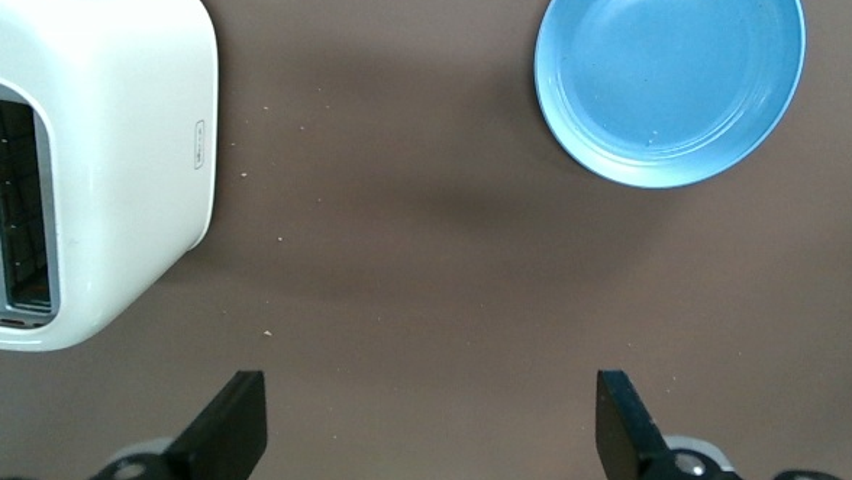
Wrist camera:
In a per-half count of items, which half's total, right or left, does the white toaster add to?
left
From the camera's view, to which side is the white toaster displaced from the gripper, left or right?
left
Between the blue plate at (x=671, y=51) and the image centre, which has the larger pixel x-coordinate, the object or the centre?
the object
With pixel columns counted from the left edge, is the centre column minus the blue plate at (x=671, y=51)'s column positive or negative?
negative
